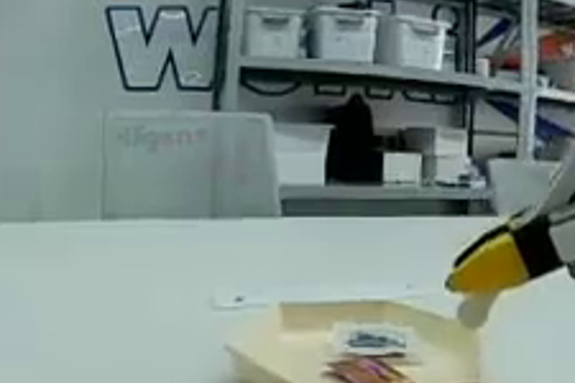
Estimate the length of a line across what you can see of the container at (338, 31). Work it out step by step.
Actual span ≈ 31.3 cm
Edge pixels: (307, 35), (376, 35)
Span in the image = 376 - 307 = 69 px
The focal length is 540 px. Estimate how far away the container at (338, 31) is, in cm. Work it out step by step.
Distance = focal length * actual span / span in the image = 540 * 31.3 / 69 = 245.0 cm
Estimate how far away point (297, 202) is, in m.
2.650
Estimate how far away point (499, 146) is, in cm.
313.8
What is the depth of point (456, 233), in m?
1.161
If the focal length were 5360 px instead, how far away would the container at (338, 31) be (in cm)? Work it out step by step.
Distance = focal length * actual span / span in the image = 5360 * 31.3 / 69 = 2431.4 cm
